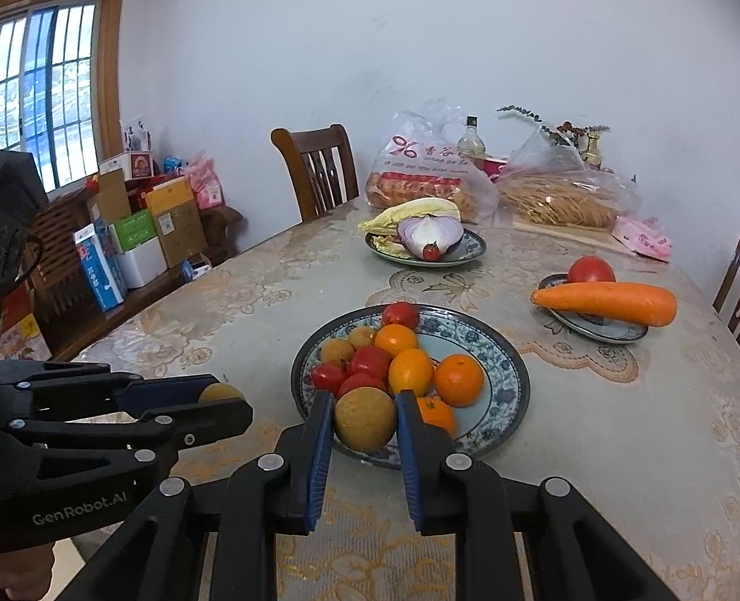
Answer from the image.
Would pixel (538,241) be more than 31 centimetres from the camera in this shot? Yep
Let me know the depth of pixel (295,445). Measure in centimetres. 8.3 centimetres
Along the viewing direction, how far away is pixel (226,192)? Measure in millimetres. 1639 millimetres
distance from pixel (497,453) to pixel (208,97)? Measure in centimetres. 194.8 centimetres
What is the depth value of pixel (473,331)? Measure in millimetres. 279 millimetres
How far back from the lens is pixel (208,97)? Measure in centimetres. 137.2 centimetres
